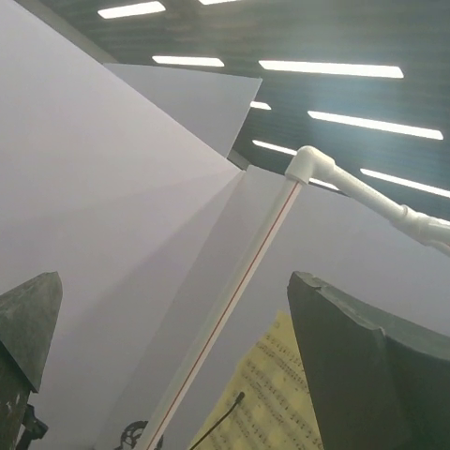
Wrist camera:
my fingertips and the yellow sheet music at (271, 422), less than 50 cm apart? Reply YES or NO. YES
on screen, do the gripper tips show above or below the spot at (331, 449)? above
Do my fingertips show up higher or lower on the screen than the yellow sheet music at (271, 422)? higher
